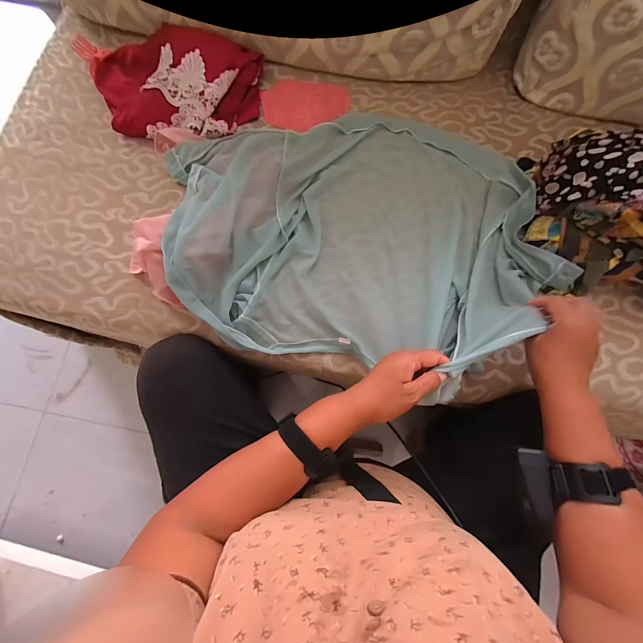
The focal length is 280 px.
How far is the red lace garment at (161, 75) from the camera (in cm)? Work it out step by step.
Edge pixels: (91, 77), (262, 73)
Actual size ≈ 31.6 cm
Size in the image = sqrt((262 - 91)^2 + (77 - 73)^2) = 171 px
Distance = focal length * actual size / size in the image = 280 * 31.6 / 171 = 51.7 cm
